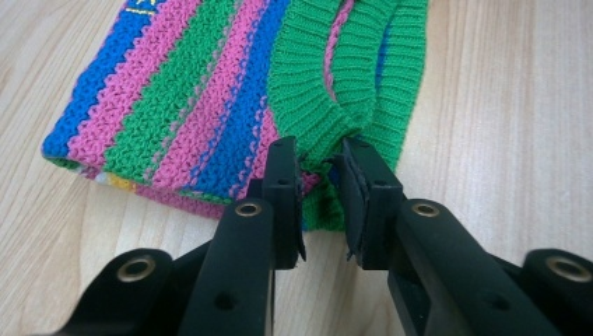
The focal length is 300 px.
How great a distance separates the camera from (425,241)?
63 mm

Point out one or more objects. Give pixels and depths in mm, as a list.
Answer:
- garment (196, 91): 115 mm

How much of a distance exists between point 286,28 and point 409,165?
0.078 meters

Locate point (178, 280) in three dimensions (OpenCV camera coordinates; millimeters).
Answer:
(-24, 23, 61)

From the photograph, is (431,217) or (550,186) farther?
(550,186)

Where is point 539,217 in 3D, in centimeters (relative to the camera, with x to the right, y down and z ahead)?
(8.3, 1.7, 10.3)

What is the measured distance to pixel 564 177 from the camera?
10.7cm

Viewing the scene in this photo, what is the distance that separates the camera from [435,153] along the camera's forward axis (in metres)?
0.117

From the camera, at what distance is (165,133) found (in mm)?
105

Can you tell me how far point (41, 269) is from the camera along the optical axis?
0.413 feet

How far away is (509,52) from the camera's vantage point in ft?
0.425

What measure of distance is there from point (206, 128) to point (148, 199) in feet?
0.154

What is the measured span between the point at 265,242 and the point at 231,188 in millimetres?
41

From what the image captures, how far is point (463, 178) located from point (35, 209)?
184mm

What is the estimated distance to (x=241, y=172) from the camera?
0.335ft

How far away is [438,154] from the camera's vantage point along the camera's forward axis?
117 mm

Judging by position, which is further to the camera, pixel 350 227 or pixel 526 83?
pixel 526 83

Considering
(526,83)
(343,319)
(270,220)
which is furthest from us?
(526,83)
